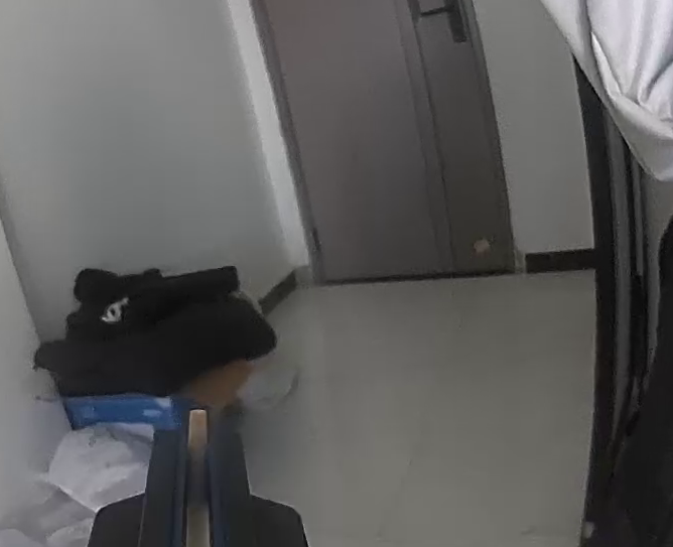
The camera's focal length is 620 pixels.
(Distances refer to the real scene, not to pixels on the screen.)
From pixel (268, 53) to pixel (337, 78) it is 0.9 feet.
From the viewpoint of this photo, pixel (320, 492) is 4.2 feet away.
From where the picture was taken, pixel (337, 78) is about 7.6 feet away.
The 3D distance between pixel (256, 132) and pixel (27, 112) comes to 3.9 feet.
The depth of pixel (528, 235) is 7.5 feet.
